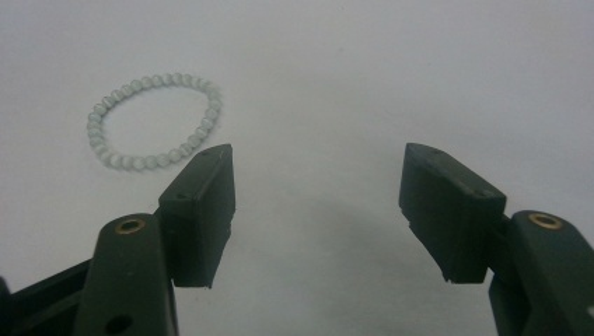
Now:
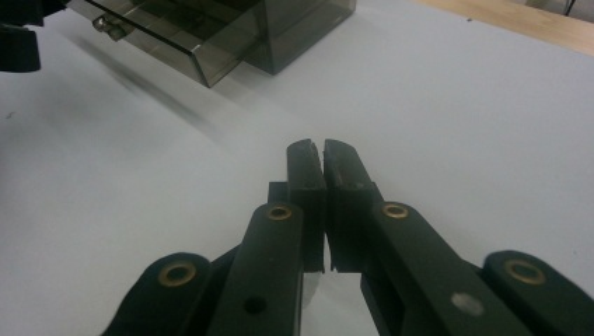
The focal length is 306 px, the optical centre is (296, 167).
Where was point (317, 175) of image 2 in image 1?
on the gripper
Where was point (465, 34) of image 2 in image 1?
out of view
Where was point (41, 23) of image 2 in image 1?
out of view
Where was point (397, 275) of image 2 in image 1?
on the gripper
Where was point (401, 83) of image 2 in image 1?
out of view
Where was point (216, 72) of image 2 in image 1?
out of view
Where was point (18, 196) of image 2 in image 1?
out of view
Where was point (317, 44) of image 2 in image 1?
out of view
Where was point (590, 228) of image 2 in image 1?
out of view
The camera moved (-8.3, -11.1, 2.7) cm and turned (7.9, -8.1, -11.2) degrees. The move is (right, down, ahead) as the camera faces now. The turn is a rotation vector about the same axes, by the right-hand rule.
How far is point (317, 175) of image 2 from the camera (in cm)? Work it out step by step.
In image 1: it moves with the camera, so can't triangulate
Depth: about 8.6 cm
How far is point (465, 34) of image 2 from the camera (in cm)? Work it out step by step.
In image 1: out of view, so can't triangulate
Depth: about 29.3 cm
